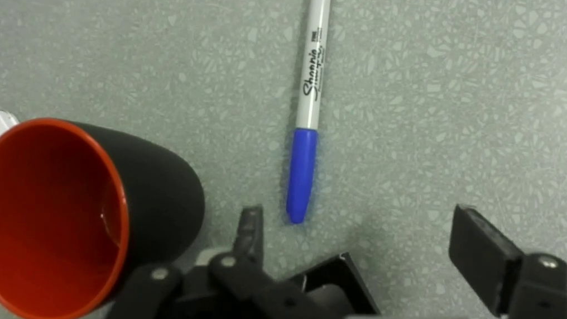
Let me know the depth of pixel (381,283). 216 mm.
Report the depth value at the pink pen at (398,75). Not in view.
What's the z-distance of pixel (354,216) from the camera? 222 mm.
I want to know how far the pen at (310,100) is from the camera. 226 mm.
